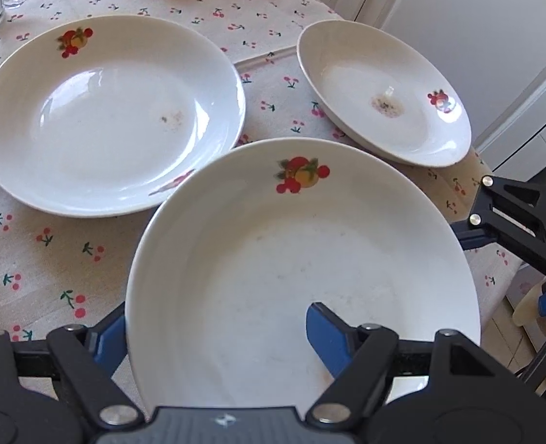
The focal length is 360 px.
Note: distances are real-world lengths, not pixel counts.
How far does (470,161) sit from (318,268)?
0.856 ft

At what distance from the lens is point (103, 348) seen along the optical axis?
98 millimetres

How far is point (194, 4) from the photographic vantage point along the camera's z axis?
0.323 metres

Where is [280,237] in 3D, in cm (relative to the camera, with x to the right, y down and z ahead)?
(0.4, 0.7, 17.1)

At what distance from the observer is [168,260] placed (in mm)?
139

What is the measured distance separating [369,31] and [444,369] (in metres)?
0.354

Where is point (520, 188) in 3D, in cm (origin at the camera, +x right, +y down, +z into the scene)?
(15.8, -2.1, 18.9)

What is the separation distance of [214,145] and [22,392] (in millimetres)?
186

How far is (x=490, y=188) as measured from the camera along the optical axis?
0.198m

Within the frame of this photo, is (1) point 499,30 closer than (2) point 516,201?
No

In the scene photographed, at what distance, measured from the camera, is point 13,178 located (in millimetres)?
170

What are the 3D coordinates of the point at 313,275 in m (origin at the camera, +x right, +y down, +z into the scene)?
(0.019, 0.025, 0.169)

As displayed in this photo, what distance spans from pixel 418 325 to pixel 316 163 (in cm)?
9.8

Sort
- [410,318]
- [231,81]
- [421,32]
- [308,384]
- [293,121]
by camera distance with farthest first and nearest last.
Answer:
[421,32]
[293,121]
[231,81]
[410,318]
[308,384]

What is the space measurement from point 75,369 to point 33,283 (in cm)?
13.7

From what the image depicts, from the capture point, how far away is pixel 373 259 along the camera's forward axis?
18.0 cm

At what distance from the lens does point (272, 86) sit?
293mm

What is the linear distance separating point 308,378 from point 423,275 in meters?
0.081

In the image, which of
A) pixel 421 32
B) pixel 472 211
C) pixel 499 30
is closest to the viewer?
pixel 472 211

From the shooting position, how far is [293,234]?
173mm

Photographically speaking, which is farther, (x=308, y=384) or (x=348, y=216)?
(x=348, y=216)

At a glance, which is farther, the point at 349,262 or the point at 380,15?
the point at 380,15

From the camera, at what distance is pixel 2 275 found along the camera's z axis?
166 mm
